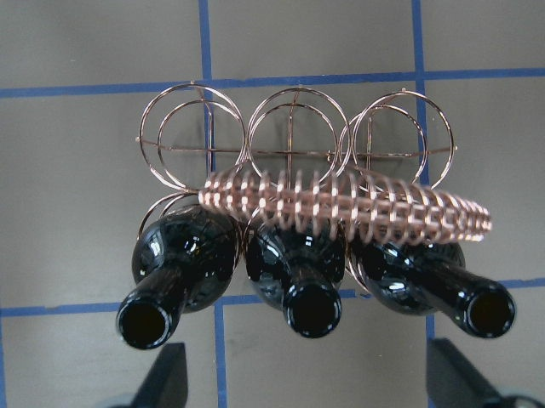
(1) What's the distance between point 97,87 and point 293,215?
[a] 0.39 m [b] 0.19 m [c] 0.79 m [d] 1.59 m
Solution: a
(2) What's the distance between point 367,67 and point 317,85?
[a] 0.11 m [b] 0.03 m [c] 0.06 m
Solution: c
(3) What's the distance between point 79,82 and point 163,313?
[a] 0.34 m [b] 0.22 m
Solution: a
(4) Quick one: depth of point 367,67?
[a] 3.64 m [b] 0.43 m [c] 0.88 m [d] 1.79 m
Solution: b
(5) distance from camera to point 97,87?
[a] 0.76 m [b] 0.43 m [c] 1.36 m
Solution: b
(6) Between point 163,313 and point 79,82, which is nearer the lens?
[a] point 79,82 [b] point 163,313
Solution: b
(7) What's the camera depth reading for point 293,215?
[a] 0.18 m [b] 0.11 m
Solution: b
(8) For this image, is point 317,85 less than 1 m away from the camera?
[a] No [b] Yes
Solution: b
